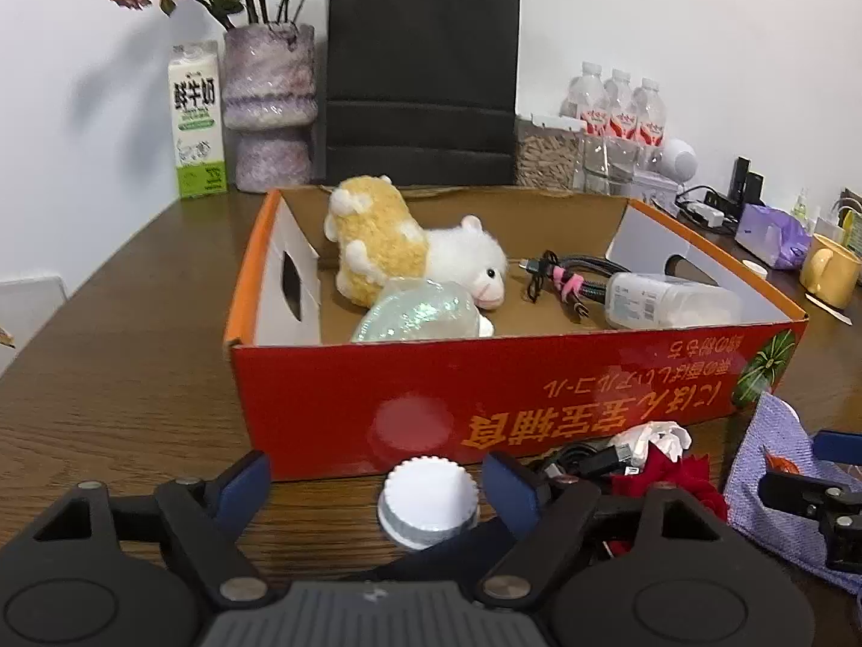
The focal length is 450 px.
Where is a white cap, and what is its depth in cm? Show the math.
Position in the image: (428, 499)
Endpoints: (379, 520), (472, 479)
Apparent size = √((472 − 379)² + (520 − 479)²) = 102 px
Physical size ≈ 4.1 cm
Depth = focal length × physical size ÷ apparent size = 450 × 4.1 ÷ 102 = 18.1 cm
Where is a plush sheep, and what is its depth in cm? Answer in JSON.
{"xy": [381, 241], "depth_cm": 27.8}
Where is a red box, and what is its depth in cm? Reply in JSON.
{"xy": [331, 406], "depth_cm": 16.3}
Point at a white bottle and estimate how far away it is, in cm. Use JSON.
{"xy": [622, 110], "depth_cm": 59.2}
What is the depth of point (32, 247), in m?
0.714
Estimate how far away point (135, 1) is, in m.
0.343
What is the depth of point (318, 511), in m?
0.179
